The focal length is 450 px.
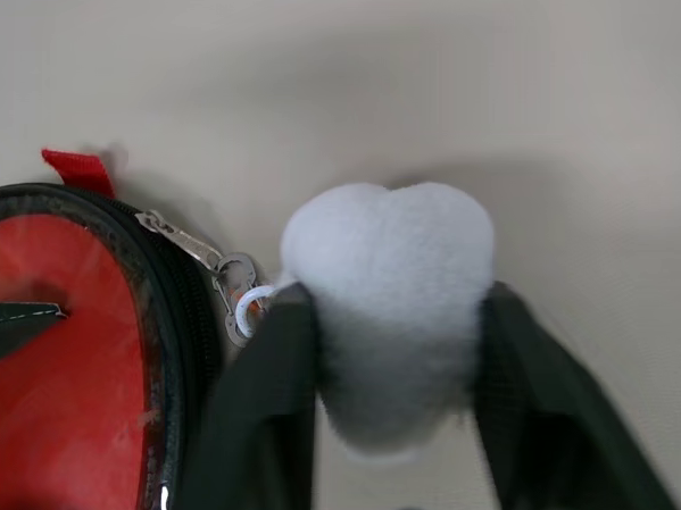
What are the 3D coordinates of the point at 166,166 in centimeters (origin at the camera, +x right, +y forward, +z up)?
(-6.9, 17.7, 3.5)

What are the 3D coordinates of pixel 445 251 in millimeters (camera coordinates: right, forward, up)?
(18, 78, 1)

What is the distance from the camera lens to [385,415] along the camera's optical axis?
0.262 feet

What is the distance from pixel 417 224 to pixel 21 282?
16.8 cm

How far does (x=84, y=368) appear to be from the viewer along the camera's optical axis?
0.154 meters

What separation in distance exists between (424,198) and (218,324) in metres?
0.095

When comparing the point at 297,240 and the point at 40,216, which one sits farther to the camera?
the point at 40,216

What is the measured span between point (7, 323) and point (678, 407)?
203 mm

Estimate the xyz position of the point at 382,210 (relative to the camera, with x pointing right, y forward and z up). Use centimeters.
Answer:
(0.8, 8.2, 0.8)

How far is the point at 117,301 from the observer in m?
0.153

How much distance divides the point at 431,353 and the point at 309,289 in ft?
0.081

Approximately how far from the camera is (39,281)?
170mm

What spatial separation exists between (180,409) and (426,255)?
0.320 ft

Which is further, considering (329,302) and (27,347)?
(27,347)

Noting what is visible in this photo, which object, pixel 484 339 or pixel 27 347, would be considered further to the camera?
pixel 27 347

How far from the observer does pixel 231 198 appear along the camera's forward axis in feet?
0.536

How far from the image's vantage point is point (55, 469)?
150mm

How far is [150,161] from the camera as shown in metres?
0.180

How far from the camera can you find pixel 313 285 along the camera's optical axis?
8.3 centimetres

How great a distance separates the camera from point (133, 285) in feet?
0.495
